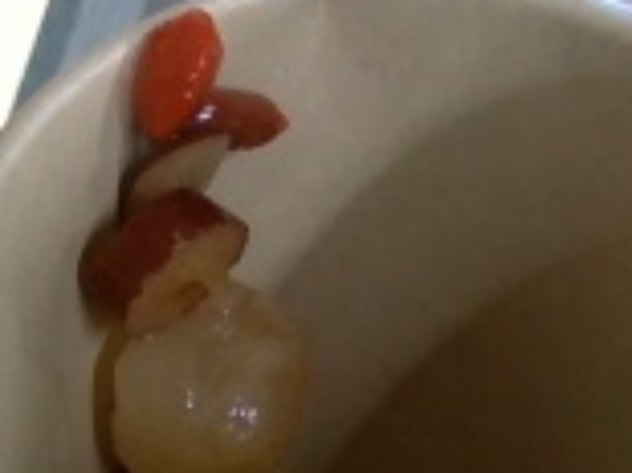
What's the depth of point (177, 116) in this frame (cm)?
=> 8.6
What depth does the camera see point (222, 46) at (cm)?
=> 8.8
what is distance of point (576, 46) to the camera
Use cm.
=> 8.7
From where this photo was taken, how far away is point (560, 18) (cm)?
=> 8.7
